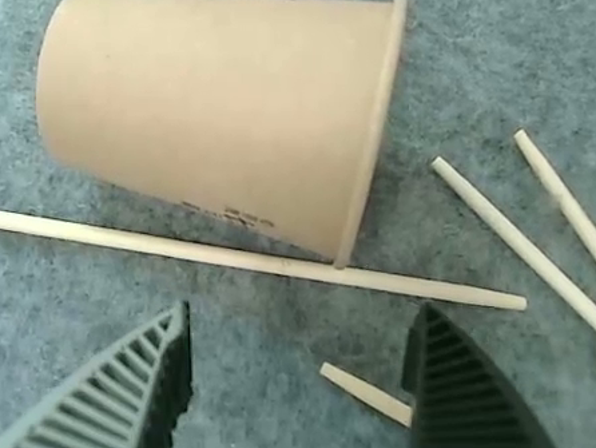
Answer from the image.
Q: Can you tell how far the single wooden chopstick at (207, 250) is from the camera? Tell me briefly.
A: Measured from the camera, the single wooden chopstick at (207, 250) is 177 millimeters away.
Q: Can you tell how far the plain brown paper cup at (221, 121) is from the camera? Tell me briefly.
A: Measured from the camera, the plain brown paper cup at (221, 121) is 131 millimeters away.
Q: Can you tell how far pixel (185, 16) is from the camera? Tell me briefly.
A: Measured from the camera, pixel (185, 16) is 137 millimeters away.
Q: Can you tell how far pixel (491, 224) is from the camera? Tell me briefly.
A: Measured from the camera, pixel (491, 224) is 187 millimeters away.
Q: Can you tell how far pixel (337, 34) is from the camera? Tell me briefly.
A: Measured from the camera, pixel (337, 34) is 128 millimeters away.
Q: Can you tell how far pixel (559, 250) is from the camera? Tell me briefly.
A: Measured from the camera, pixel (559, 250) is 190 millimeters away.
